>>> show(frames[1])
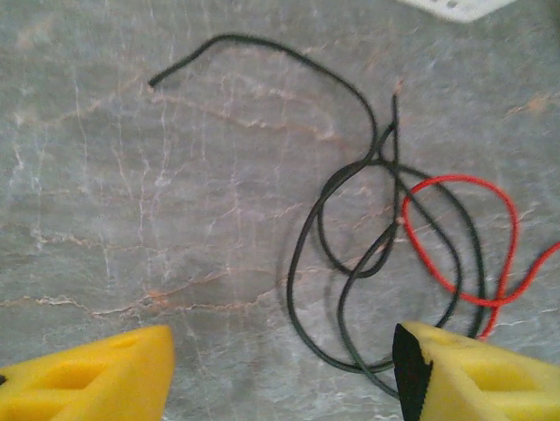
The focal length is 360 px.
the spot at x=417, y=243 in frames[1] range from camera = 196mm
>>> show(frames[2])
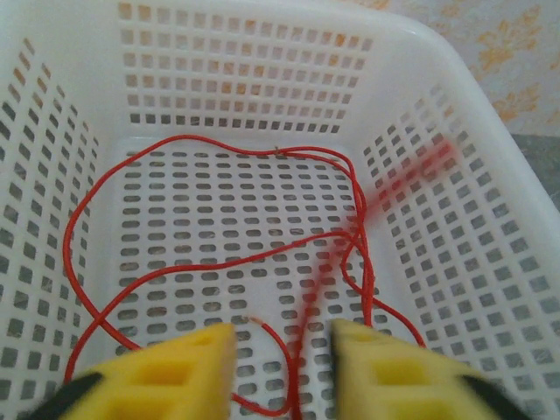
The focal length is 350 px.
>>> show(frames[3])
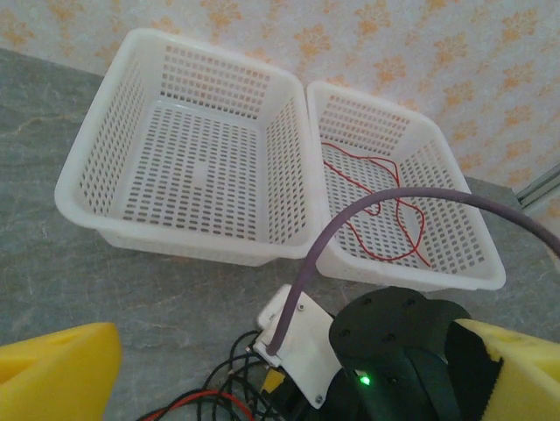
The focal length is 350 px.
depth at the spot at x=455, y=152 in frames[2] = 212mm
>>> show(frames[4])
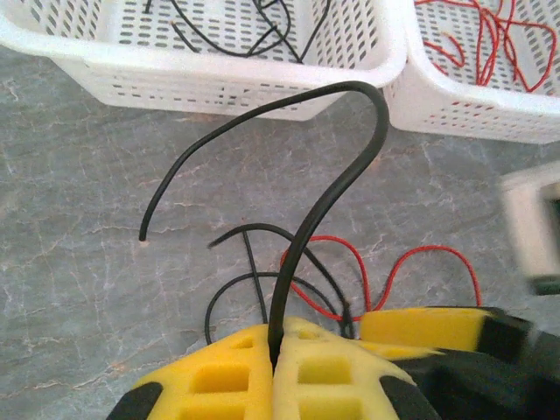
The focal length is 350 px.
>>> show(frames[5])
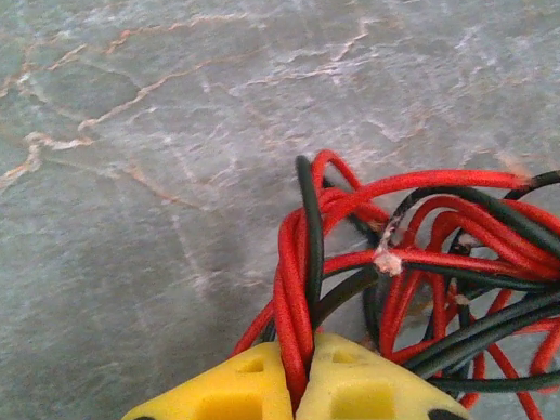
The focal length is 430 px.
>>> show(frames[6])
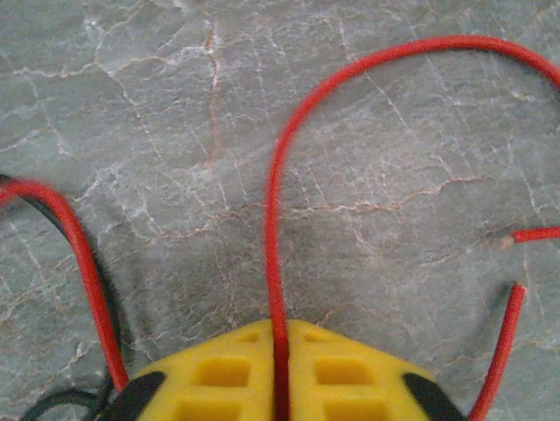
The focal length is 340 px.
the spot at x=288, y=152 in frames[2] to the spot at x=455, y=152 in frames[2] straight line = 120mm
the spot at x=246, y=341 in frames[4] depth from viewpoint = 79mm
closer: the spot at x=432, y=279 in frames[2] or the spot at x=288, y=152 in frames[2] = The spot at x=432, y=279 in frames[2]
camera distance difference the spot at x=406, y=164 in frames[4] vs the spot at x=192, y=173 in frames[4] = 47mm
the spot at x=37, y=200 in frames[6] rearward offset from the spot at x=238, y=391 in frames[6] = 35mm
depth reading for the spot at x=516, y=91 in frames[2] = 334mm
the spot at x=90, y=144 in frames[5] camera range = 111mm
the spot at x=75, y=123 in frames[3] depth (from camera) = 483mm
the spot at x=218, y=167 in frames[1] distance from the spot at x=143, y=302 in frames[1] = 74mm
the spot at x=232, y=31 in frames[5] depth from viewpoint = 126mm
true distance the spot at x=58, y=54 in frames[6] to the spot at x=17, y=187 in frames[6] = 39mm
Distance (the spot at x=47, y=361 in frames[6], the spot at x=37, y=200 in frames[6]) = 44mm
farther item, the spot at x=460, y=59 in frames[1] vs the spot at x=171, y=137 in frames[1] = The spot at x=460, y=59 in frames[1]
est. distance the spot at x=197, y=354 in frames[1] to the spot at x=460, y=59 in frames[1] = 240mm
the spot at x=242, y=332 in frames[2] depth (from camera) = 202mm
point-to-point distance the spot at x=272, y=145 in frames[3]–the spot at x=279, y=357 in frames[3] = 373mm
